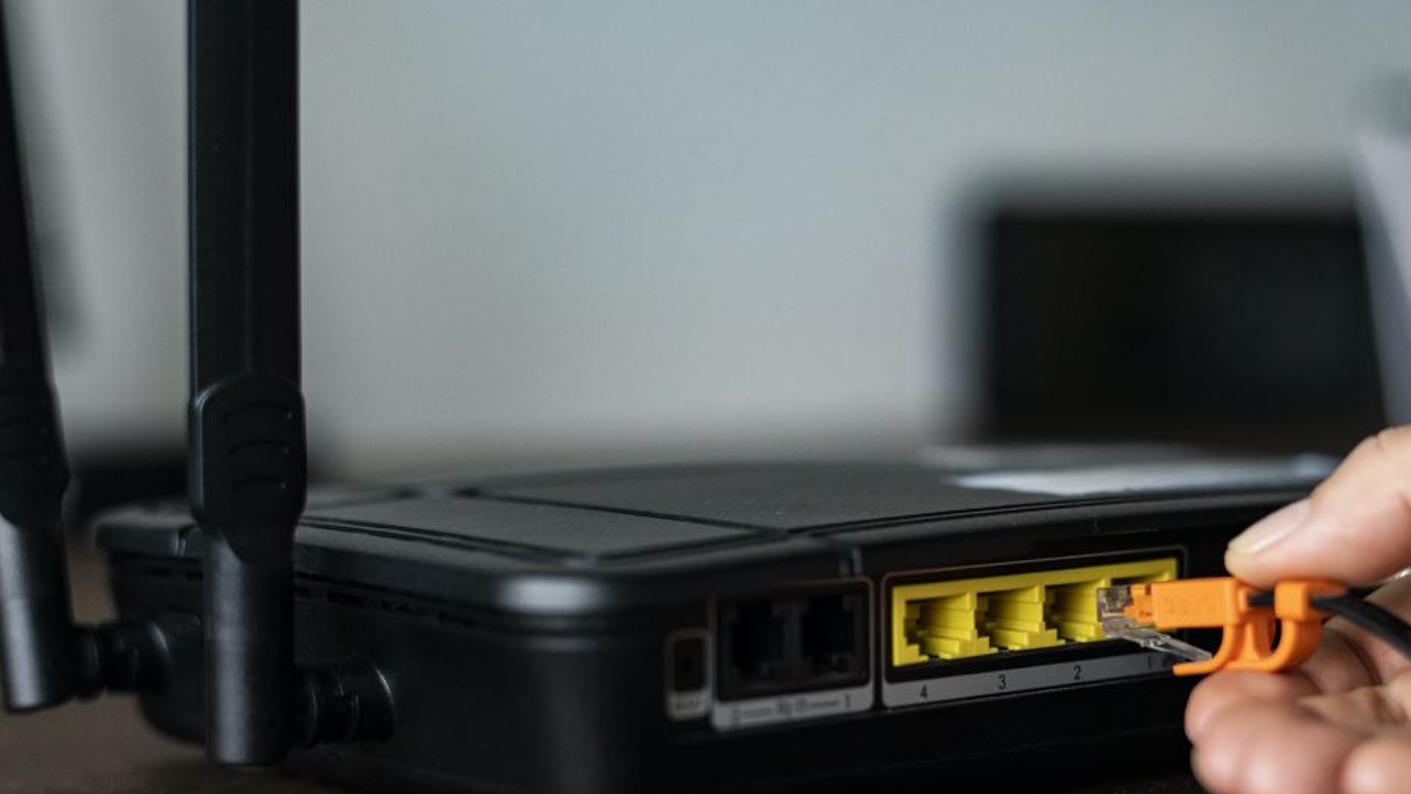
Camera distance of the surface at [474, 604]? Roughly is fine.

Around 47 cm

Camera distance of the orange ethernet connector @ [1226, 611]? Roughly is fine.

Around 50 cm

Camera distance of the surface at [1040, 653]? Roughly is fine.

Around 51 cm

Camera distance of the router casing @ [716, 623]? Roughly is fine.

Around 47 cm

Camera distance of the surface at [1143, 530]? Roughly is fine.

Around 52 cm

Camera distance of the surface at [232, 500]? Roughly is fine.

Around 48 cm

